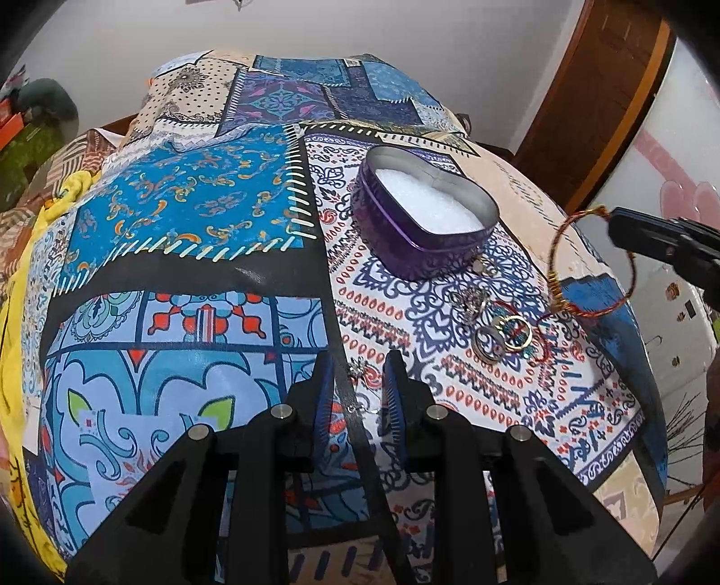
Pixel (299, 60) nearer to the lens than pixel (142, 420)? (yes/no)
No

i need the depth for the heart-shaped tin
164 mm

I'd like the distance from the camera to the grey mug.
I don't see a grey mug.

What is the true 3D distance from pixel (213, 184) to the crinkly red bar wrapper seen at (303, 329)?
The camera can't see the crinkly red bar wrapper from here.

